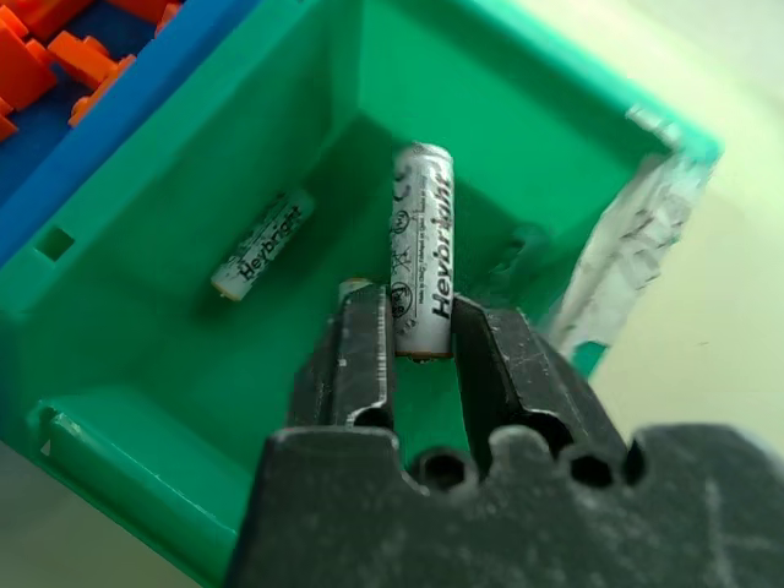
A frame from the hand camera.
How wide is the battery, for grasping purposes?
Answer:
1.6 centimeters.
Pick the nearer of the green bin and the battery.
Answer:
The battery.
